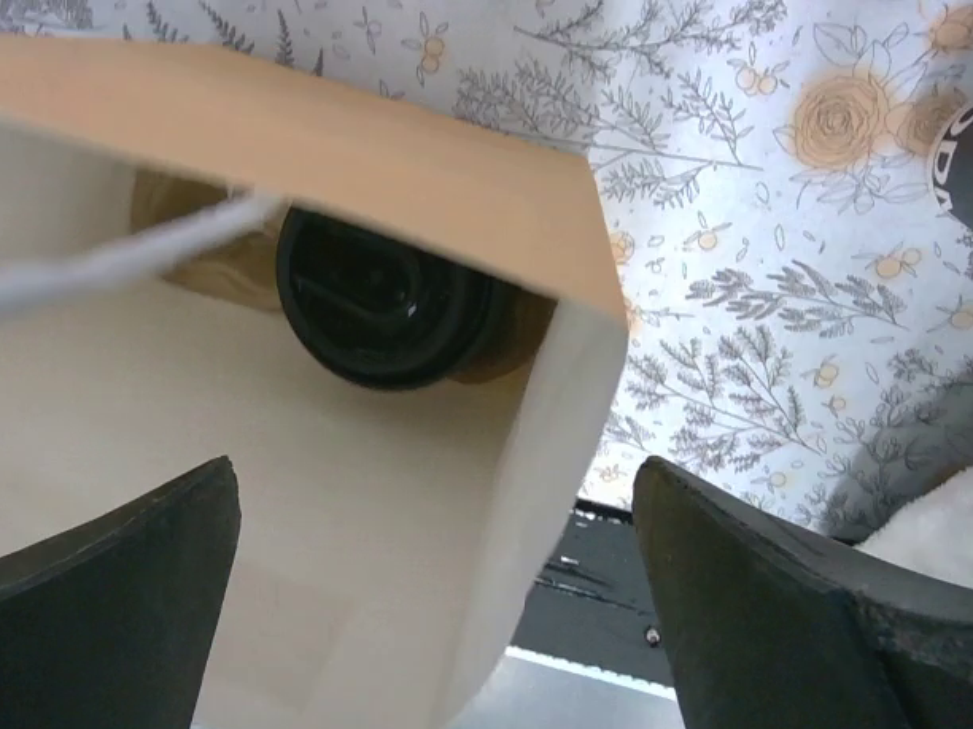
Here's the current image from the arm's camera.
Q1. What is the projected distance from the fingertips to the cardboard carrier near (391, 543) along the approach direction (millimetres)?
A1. 22 millimetres

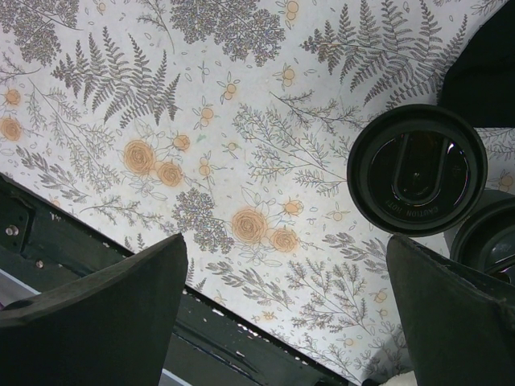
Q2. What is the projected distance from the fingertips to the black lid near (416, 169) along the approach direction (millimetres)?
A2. 73 millimetres

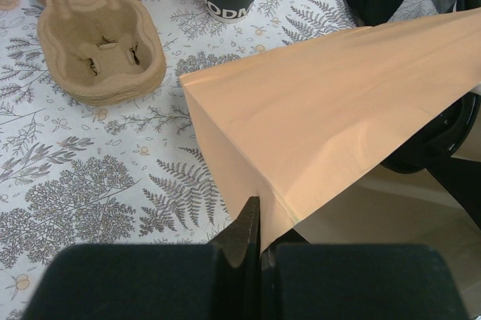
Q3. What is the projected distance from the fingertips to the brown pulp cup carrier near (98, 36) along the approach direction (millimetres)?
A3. 227 millimetres

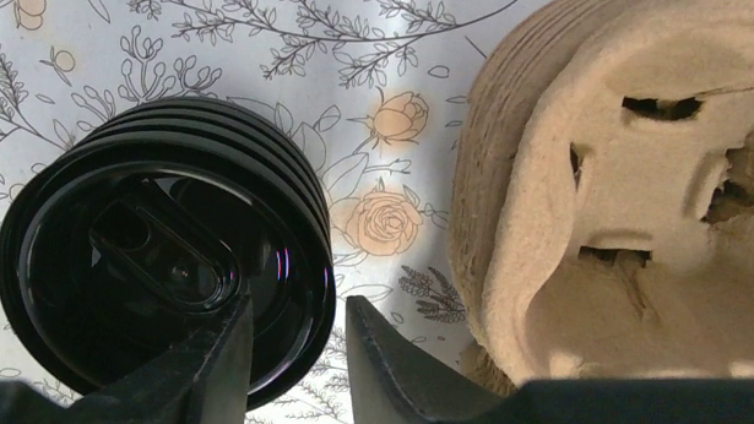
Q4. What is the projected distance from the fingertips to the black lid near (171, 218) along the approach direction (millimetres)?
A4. 12 millimetres

